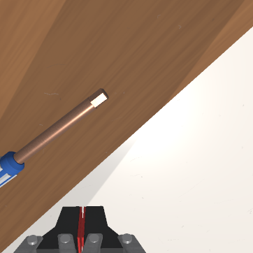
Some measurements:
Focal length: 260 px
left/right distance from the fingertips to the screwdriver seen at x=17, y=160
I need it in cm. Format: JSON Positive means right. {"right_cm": -4.9}
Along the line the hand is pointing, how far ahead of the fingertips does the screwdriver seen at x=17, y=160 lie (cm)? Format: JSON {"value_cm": 4.9}
